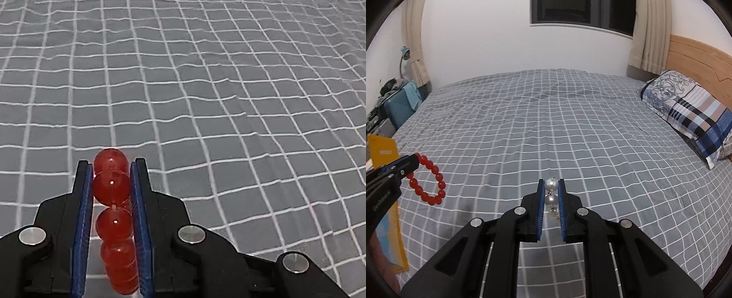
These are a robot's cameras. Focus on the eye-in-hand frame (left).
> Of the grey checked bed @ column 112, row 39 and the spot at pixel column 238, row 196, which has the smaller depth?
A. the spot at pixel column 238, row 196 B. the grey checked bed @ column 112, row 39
A
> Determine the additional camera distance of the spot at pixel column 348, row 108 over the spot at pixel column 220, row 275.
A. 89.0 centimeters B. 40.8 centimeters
B
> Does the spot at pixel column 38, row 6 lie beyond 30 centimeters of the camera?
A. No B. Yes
B
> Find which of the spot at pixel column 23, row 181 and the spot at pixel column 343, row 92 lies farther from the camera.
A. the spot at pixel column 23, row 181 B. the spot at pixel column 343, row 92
B
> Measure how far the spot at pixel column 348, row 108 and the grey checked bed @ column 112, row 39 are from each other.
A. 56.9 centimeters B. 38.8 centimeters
B
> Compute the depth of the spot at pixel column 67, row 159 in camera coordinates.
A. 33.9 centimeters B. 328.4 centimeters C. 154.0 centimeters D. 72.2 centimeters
A
